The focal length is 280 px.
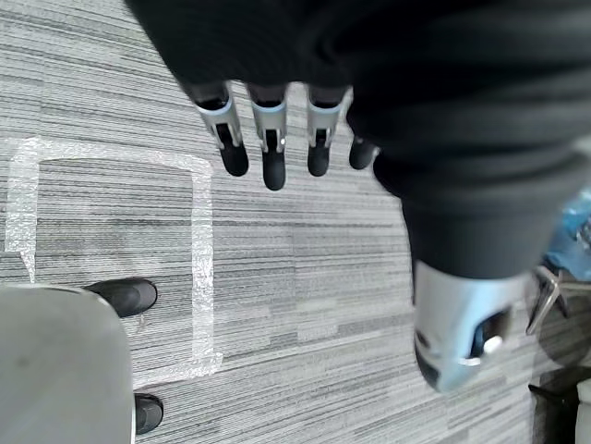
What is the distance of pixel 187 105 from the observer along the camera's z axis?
0.57m

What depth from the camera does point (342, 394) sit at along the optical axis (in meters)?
0.67

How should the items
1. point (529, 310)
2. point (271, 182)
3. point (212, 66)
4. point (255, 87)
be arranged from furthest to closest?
point (529, 310) > point (271, 182) > point (255, 87) > point (212, 66)

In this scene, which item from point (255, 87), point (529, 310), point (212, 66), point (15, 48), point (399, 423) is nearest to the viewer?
point (212, 66)

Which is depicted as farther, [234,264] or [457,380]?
[234,264]

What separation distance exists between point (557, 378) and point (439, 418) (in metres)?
0.74

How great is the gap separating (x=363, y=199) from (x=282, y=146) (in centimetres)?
62.6

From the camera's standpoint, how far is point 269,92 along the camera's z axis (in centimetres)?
11.0

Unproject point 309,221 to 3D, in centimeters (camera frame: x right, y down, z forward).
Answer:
(1.5, -2.0, 67.4)

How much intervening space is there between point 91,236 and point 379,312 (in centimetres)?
65.7

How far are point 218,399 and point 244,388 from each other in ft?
0.17

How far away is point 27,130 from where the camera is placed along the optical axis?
464 millimetres

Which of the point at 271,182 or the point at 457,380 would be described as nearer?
the point at 457,380

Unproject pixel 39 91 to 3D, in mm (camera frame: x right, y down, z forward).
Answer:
(-452, -236, 474)

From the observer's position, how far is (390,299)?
767mm

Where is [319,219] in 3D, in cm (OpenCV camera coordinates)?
(3.8, -2.5, 68.7)

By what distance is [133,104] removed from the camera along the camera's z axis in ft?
1.75

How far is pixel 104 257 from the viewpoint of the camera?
494 mm

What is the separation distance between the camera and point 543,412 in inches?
41.30

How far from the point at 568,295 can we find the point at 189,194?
1.63 meters

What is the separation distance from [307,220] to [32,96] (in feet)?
1.80

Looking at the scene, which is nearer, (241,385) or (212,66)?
(212,66)

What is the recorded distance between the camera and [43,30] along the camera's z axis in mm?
483
